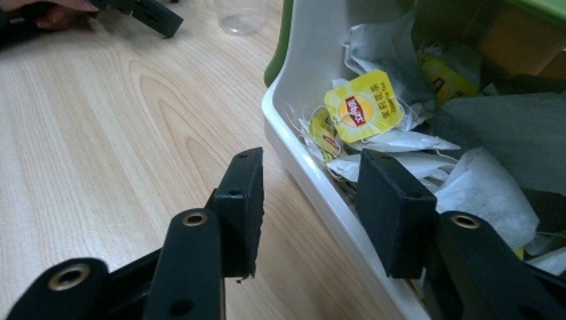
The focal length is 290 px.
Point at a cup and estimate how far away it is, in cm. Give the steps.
Pixel: (240, 16)
Opposite edges: (218, 18), (264, 18)
Apparent span = 264 − 218 = 46 px
Physical span ≈ 4.7 cm
Distance from the camera = focal length × physical span ÷ apparent span = 290 × 4.7 ÷ 46 = 29.6 cm
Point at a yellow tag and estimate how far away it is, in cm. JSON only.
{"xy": [363, 106], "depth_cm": 13.5}
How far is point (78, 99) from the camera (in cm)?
23.0
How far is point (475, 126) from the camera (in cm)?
12.8
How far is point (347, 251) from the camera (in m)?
0.106
